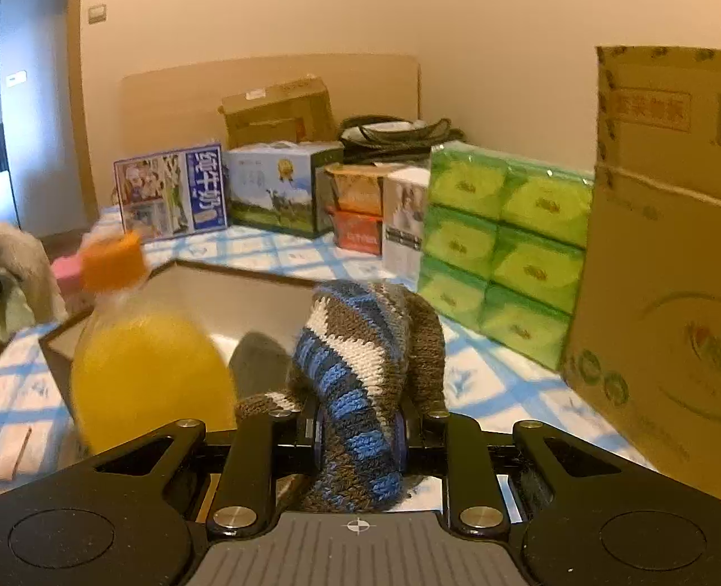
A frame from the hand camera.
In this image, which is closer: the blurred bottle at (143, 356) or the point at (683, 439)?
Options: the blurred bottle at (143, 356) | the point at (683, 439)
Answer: the blurred bottle at (143, 356)
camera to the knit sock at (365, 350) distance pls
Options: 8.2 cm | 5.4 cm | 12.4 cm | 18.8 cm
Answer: 12.4 cm
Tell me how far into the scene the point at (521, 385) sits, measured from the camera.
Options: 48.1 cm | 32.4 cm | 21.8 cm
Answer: 48.1 cm
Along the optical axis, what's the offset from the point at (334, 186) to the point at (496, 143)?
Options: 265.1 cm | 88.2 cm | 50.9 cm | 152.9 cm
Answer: 50.9 cm
